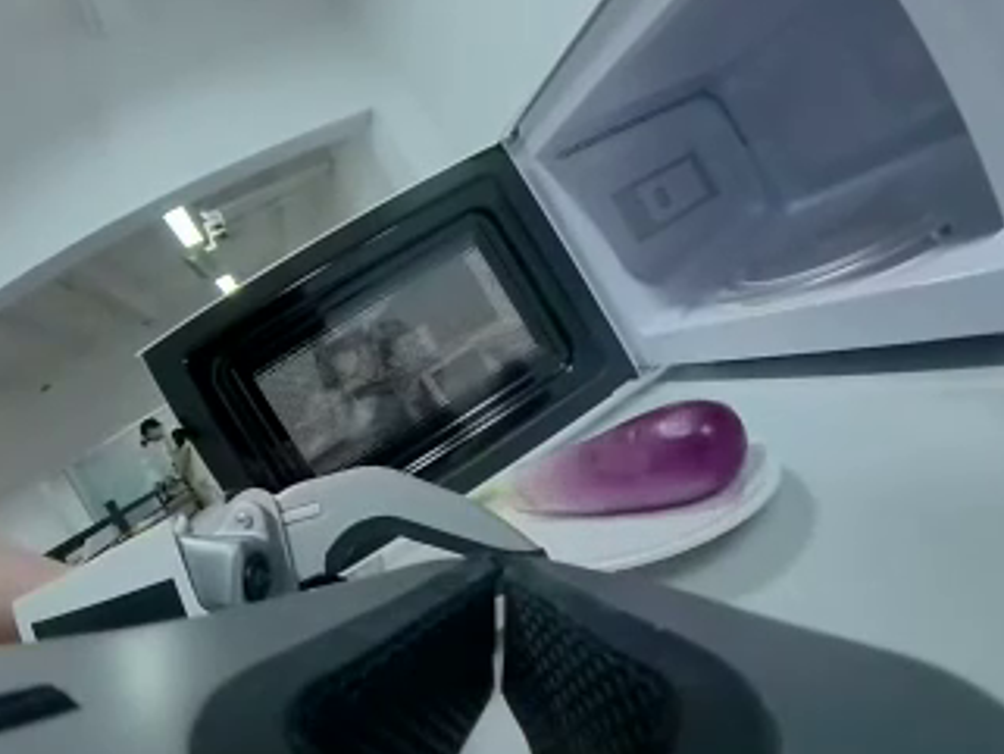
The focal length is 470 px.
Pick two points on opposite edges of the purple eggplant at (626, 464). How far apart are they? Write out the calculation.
Real size ≈ 4.2 cm
Edges: (614, 427), (641, 510)
Apparent size = √((641 - 614)² + (510 - 427)²) = 87 px
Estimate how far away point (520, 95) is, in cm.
177.1
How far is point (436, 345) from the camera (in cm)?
38.7
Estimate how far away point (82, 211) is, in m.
1.769
